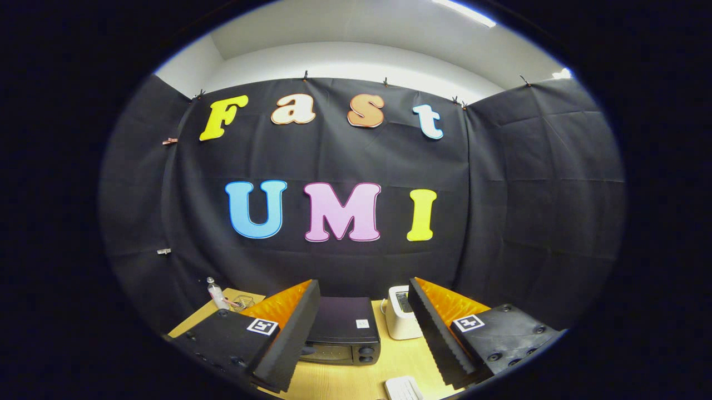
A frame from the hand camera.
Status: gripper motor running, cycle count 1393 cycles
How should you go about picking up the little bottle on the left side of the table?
Close your jaws gently around its body and keep it upright so that it doesn't tip or spill.
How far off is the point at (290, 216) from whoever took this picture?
30.6 inches
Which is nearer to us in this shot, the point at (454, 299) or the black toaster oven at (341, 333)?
the point at (454, 299)
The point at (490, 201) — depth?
32.9 inches
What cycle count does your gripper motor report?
The reported count is 1393 cycles.
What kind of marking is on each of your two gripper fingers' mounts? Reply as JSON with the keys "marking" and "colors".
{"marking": "square fiducial tag", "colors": ["black", "white"]}
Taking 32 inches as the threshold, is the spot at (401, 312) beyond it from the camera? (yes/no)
no
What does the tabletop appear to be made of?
It appears to be made of light-coloured wood or a wood-look laminate.
